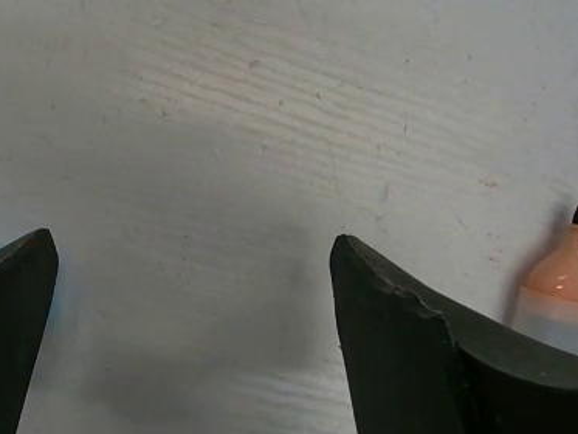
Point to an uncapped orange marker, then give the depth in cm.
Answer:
[566, 285], 17.2 cm

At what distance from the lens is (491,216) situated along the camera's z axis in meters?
0.179

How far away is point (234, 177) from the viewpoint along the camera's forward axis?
164 mm

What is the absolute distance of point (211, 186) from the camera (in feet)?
0.536

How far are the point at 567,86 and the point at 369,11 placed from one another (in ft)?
0.200

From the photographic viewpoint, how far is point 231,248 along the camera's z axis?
0.546ft

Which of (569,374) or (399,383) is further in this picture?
(399,383)

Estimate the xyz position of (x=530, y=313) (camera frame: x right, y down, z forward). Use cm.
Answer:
(6.5, 2.6, 17.5)

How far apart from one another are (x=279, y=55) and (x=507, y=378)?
11.4 centimetres

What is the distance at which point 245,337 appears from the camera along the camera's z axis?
170 mm

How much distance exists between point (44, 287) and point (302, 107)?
3.21 inches

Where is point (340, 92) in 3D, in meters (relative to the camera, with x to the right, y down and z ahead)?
(0.014, -0.034, 0.167)

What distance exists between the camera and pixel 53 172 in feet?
0.509

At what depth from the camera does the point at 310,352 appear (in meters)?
0.174

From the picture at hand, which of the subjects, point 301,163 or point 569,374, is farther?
point 301,163

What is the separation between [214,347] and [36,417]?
0.052 metres

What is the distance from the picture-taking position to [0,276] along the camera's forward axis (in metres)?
0.110

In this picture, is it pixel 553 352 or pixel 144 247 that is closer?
pixel 553 352
